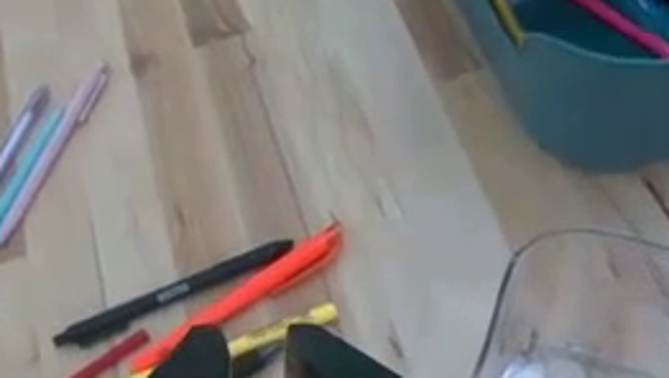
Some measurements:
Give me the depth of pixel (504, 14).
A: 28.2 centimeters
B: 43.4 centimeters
B
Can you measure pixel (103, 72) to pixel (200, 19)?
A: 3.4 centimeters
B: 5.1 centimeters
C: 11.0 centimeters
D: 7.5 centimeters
D
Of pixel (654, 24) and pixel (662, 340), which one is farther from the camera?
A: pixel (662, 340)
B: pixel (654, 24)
B
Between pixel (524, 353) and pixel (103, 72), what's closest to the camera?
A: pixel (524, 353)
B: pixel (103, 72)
A
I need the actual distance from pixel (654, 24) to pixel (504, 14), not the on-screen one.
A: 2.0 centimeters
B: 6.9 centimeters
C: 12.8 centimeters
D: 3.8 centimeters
C
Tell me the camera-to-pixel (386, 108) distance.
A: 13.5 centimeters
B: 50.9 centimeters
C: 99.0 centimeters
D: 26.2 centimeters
B
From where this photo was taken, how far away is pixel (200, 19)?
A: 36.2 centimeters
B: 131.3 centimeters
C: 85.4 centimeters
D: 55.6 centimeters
D
